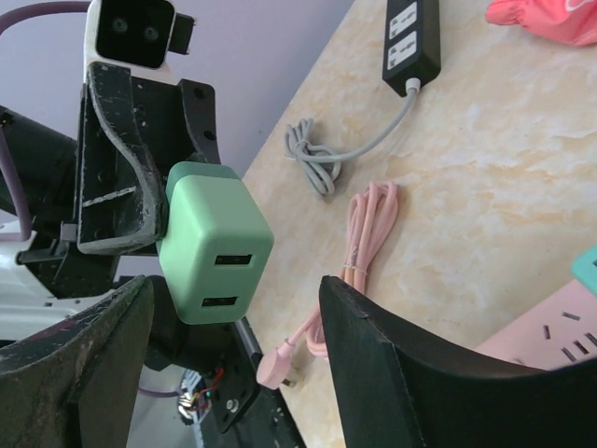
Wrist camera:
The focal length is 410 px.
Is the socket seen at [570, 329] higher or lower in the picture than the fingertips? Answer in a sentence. The socket seen at [570, 329] is lower in the picture.
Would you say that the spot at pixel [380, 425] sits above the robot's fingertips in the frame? No.
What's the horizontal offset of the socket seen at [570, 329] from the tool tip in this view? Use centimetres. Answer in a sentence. Measured sideways from the fingers, the position of the socket seen at [570, 329] is 16.4 centimetres right.
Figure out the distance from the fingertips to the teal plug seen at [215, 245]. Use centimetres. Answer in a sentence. From the fingertips, the distance to the teal plug seen at [215, 245] comes to 3.4 centimetres.
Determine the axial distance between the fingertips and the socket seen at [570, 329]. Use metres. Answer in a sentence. Measured along the approach axis, the fingertips are short of the socket seen at [570, 329] by 0.009 metres.
